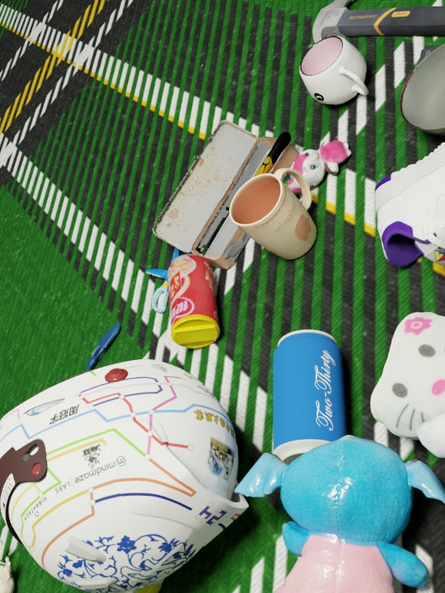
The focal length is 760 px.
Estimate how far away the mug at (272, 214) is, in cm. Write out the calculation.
Opposite edges: (287, 167), (286, 259)
True span ~ 12.2 cm
Span in the image = sqrt((287 - 286)**2 + (259 - 167)**2) = 92 px
Distance from the camera = focal length * true span / span in the image = 760 * 12.2 / 92 = 100.8 cm
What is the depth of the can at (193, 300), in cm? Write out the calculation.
Opposite edges: (186, 253), (197, 348)
True span ~ 13.4 cm
Span in the image = sqrt((197 - 186)**2 + (348 - 253)**2) = 96 px
Distance from the camera = focal length * true span / span in the image = 760 * 13.4 / 96 = 106.1 cm
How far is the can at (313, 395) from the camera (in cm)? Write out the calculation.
Opposite edges: (291, 331), (289, 462)
True span ~ 14.5 cm
Span in the image = sqrt((291 - 289)**2 + (462 - 331)**2) = 131 px
Distance from the camera = focal length * true span / span in the image = 760 * 14.5 / 131 = 84.1 cm
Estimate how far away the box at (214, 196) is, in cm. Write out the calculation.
Opposite edges: (289, 133), (213, 264)
True span ~ 22.9 cm
Span in the image = sqrt((289 - 213)**2 + (264 - 133)**2) = 151 px
Distance from the camera = focal length * true span / span in the image = 760 * 22.9 / 151 = 115.3 cm
